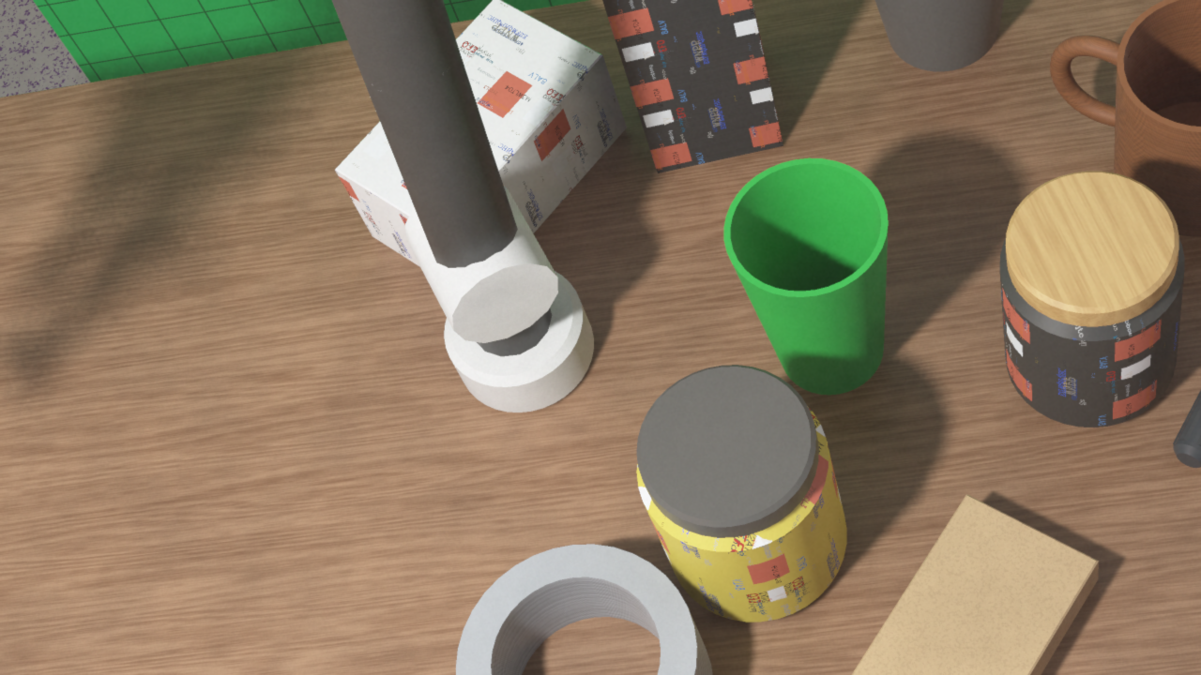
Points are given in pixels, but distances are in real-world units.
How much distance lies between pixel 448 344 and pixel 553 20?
22.9cm

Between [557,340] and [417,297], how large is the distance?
0.350ft

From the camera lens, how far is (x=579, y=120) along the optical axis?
102.1 cm

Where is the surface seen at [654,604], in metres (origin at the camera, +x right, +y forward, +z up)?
(0.024, 0.871, -0.117)

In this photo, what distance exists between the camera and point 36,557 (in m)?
1.005

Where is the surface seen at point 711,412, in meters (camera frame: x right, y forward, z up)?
(0.047, 0.847, -0.032)

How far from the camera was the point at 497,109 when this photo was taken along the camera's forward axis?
39.53 inches

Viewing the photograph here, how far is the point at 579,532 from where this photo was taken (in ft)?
3.117

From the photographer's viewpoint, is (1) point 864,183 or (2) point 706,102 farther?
(2) point 706,102

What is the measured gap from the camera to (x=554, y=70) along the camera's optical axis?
1009 mm

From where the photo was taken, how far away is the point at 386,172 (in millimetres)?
999

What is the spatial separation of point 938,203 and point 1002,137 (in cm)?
5.0

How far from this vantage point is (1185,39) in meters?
0.951

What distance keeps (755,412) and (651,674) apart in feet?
0.474

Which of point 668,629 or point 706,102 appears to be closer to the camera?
point 668,629

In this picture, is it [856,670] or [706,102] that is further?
[706,102]

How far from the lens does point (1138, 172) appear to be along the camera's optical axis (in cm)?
94.2
